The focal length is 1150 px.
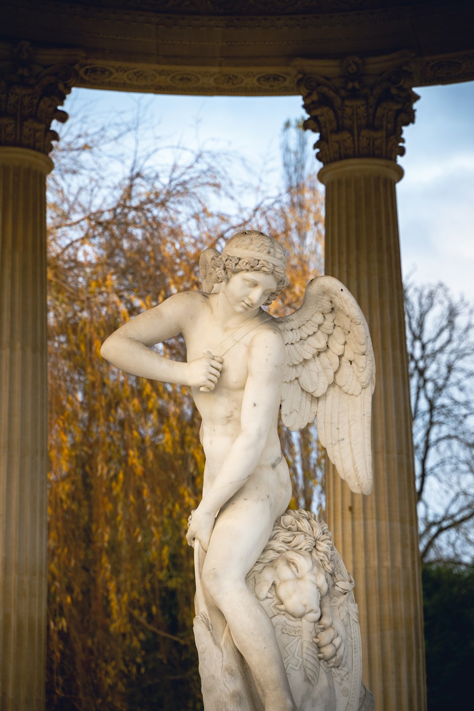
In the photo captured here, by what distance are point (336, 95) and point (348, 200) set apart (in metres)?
1.60

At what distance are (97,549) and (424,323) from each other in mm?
12686

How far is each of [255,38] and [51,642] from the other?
31.5ft

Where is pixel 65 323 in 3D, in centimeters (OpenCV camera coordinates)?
(-269, -50, 1805)

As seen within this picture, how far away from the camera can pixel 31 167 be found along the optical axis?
15.2m

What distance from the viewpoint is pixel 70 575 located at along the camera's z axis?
1761cm

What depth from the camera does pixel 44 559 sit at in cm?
1405

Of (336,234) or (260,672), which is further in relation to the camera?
(336,234)

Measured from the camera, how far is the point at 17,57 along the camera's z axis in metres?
15.4

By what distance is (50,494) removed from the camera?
1769 cm

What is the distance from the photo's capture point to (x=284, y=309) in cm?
1936

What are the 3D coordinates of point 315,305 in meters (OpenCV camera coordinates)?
(0.65, -0.42, 9.54)

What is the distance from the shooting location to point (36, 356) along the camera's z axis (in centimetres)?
1455

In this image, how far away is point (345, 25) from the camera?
16266 millimetres

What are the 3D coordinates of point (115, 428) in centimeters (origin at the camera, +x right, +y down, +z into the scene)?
(-188, 114, 1792)

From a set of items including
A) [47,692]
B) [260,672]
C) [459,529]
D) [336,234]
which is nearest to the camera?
[260,672]

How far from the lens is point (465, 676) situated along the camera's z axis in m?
21.8

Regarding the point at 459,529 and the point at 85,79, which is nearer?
the point at 85,79

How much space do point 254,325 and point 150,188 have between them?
10528mm

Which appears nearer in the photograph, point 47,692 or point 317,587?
point 317,587

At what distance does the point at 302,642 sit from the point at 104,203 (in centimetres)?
1264

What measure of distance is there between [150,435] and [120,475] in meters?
1.31

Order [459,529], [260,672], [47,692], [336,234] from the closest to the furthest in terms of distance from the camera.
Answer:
[260,672] → [336,234] → [47,692] → [459,529]
